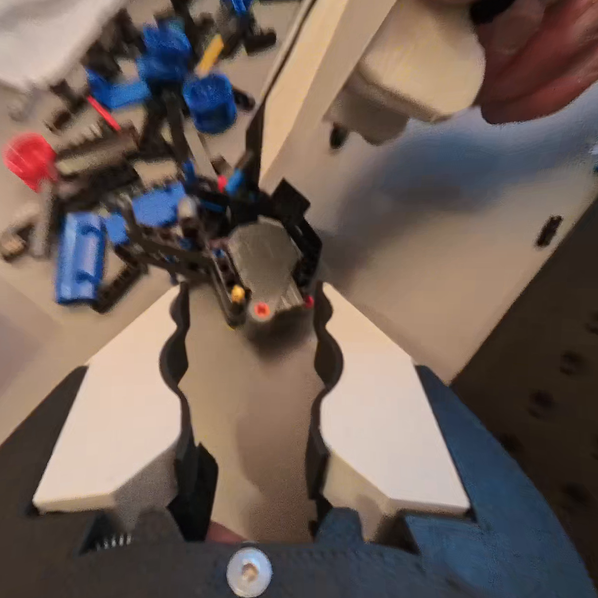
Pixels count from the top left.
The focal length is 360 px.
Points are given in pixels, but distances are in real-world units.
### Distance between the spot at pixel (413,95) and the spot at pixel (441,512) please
11.9 cm

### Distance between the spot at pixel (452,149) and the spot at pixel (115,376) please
21.9 cm

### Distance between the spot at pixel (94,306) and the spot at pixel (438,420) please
18.4 cm

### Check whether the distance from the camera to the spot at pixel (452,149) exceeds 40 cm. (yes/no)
no

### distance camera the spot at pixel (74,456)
6.2 cm

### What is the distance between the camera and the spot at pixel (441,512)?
6.2 cm

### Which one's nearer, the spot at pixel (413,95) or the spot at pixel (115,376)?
the spot at pixel (115,376)

